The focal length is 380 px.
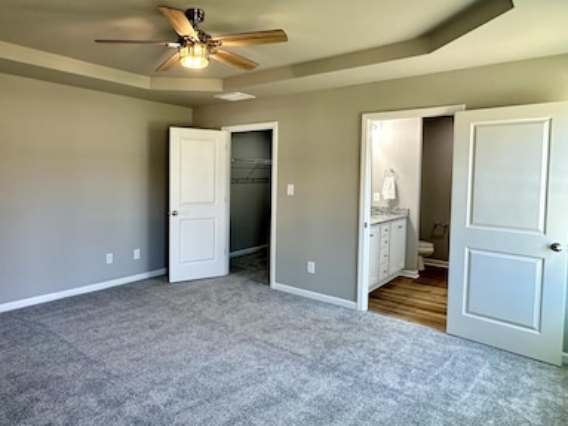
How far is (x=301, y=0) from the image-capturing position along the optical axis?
2.35 m

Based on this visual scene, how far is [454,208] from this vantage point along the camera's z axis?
11.8 ft

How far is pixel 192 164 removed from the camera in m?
4.88

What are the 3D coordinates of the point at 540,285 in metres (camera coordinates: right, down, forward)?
(1.91, 0.53, 3.31)

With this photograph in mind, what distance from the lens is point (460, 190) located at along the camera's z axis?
11.6ft

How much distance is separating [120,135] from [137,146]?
0.87ft

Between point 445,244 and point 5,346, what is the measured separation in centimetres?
599

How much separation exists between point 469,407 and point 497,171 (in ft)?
5.89

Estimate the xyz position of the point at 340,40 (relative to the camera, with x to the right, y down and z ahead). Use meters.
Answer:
(0.43, -1.42, 3.14)

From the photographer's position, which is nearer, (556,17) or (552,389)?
(556,17)

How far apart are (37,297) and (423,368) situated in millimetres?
3717

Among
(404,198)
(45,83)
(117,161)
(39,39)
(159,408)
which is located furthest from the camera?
(404,198)

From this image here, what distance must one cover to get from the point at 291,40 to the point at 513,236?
2367 millimetres

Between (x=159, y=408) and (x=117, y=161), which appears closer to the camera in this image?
(x=159, y=408)

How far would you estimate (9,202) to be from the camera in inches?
140

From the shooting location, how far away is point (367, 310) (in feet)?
13.9

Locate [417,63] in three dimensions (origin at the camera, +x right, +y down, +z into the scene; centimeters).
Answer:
(108, -128, 334)

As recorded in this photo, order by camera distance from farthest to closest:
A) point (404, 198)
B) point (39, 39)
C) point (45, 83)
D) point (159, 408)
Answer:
point (404, 198), point (45, 83), point (39, 39), point (159, 408)

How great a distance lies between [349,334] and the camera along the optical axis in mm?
3605

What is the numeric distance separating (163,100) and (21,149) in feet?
6.08

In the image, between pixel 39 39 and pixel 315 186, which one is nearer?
pixel 39 39

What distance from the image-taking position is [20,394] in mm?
2297

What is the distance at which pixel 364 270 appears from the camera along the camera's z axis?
13.8 ft
